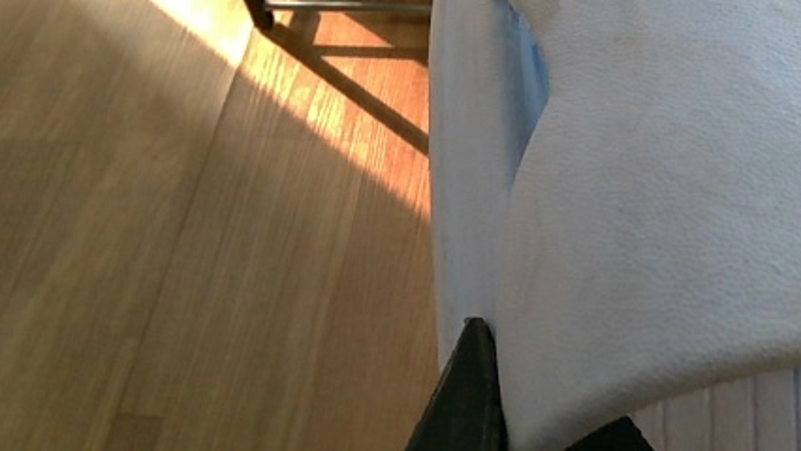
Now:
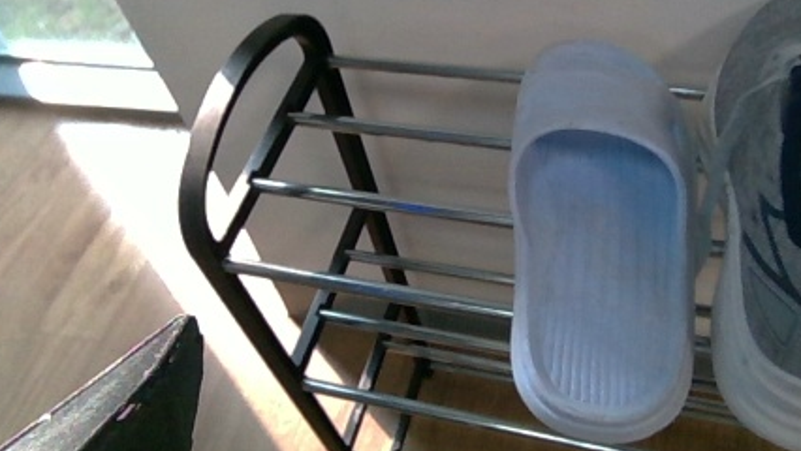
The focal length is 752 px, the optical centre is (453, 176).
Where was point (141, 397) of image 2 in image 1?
on the gripper
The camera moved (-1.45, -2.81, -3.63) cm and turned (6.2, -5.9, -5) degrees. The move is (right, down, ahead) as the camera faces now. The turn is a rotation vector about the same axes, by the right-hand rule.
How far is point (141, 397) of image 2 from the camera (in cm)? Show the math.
Match in image 1: it moves with the camera, so can't triangulate
Depth: about 8.0 cm
